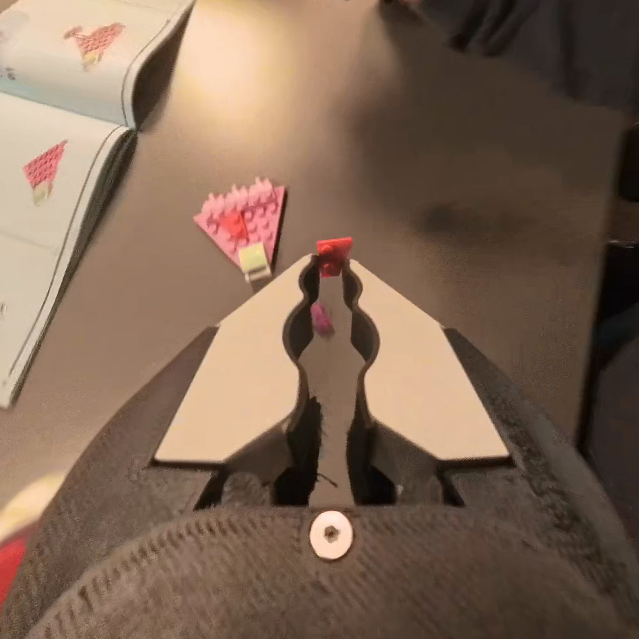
### How far is the spot at x=110, y=156 from me, looking through this camera in m? Just the number.
0.231

### Work out how far the spot at x=605, y=81 is from the camera's viewpoint. Measure in m. Just the number.
0.190

### depth from camera for the spot at x=223, y=482
Measure in m. Just the number.
0.065

### Quick check: how far is the spot at x=630, y=96 from the spot at x=223, y=482 in m? Just the number.
0.288

